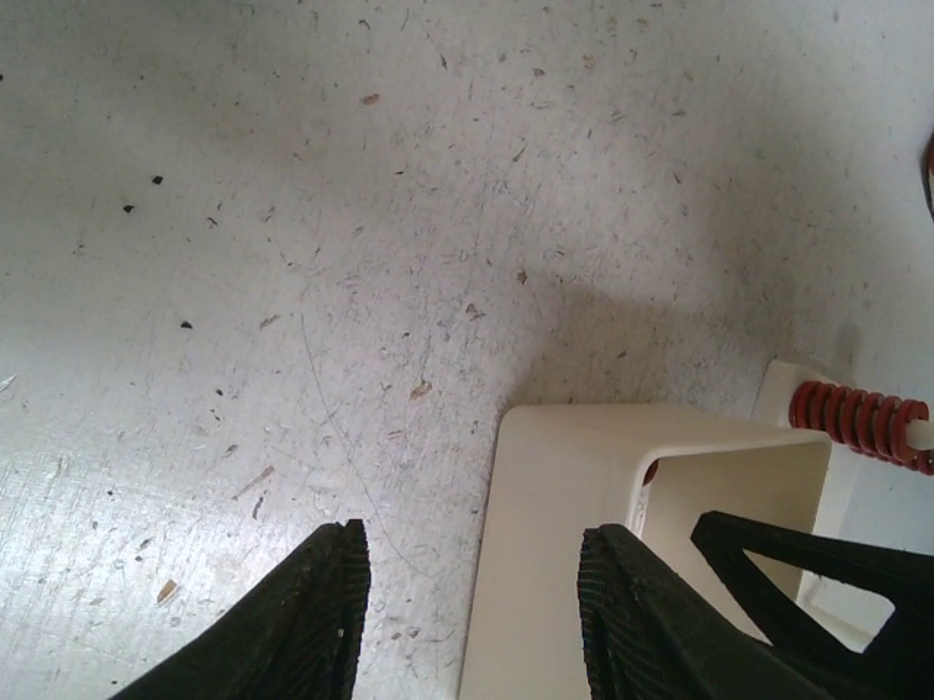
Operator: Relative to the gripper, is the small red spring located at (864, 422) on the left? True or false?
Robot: False
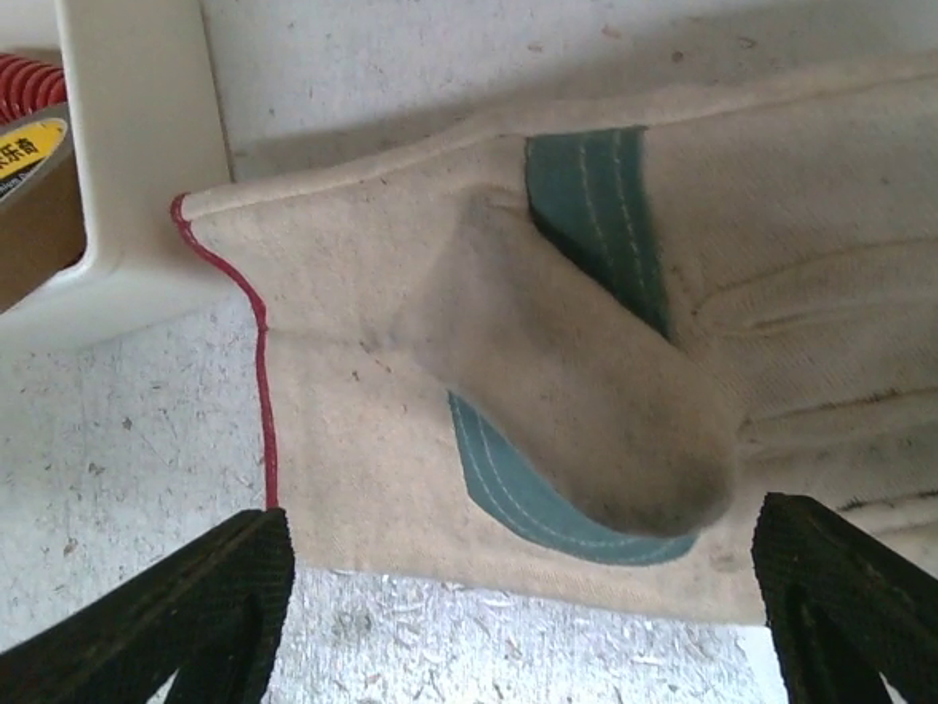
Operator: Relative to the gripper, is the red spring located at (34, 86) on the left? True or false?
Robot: True
